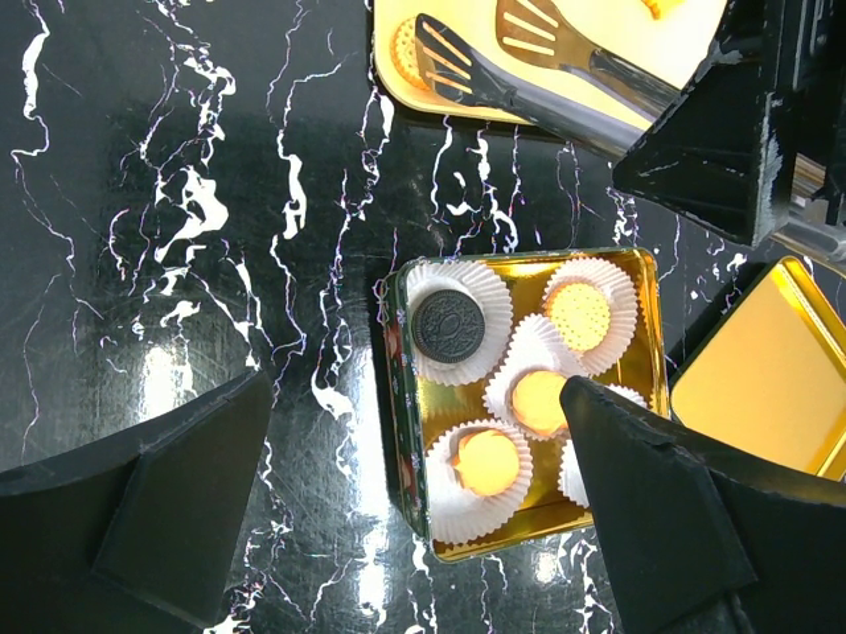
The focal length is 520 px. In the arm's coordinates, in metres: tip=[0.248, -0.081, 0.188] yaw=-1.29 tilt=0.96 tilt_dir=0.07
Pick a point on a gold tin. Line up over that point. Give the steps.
Gold tin: at (542, 507)
Going straight down, the gripper lands at: (336, 369)
Gap right in the picture ≈ 0.131 m
Gap up in the picture ≈ -0.087 m
Picture right, in the arm's axes = (cos(yaw), sin(yaw)) = (cos(-1.29), sin(-1.29)) = (0.277, -0.961)
Picture up, in the arm's axes = (-sin(yaw), cos(yaw)) = (0.961, 0.277)
Move = gap right · picture right + gap up · picture up = 0.131 · (0.277, -0.961) + (-0.087) · (0.961, 0.277) = (-0.047, -0.150) m
New position = tip + move = (0.248, -0.081) + (-0.047, -0.150) = (0.201, -0.231) m
Length of the move = √((-0.047)² + (-0.150)²) = 0.157 m
Lined up to begin with (within 0.02 m)? 0.157 ≥ 0.02, so no
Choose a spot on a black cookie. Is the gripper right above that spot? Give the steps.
Black cookie: at (447, 322)
Going straight down, the gripper lands at: (336, 369)
Gap right in the picture ≈ 0.065 m
Gap up in the picture ≈ 0.030 m
Picture right, in the arm's axes = (cos(yaw), sin(yaw)) = (cos(-1.29), sin(-1.29)) = (0.277, -0.961)
Picture up, in the arm's axes = (-sin(yaw), cos(yaw)) = (0.961, 0.277)
Move = gap right · picture right + gap up · picture up = 0.065 · (0.277, -0.961) + 0.030 · (0.961, 0.277) = (0.047, -0.054) m
New position = tip + move = (0.248, -0.081) + (0.047, -0.054) = (0.295, -0.135) m
Length of the move = √(0.047² + (-0.054)²) = 0.072 m
Lined up (within 0.02 m)? 0.072 ≥ 0.02, so no
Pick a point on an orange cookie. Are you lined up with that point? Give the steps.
Orange cookie: at (485, 462)
Going straight down, the gripper lands at: (336, 369)
Gap right in the picture ≈ 0.091 m
Gap up in the picture ≈ -0.056 m
Picture right, in the arm's axes = (cos(yaw), sin(yaw)) = (cos(-1.29), sin(-1.29)) = (0.277, -0.961)
Picture up, in the arm's axes = (-sin(yaw), cos(yaw)) = (0.961, 0.277)
Move = gap right · picture right + gap up · picture up = 0.091 · (0.277, -0.961) + (-0.056) · (0.961, 0.277) = (-0.029, -0.103) m
New position = tip + move = (0.248, -0.081) + (-0.029, -0.103) = (0.219, -0.184) m
Length of the move = √((-0.029)² + (-0.103)²) = 0.107 m
Lined up (within 0.02 m)? 0.107 ≥ 0.02, so no
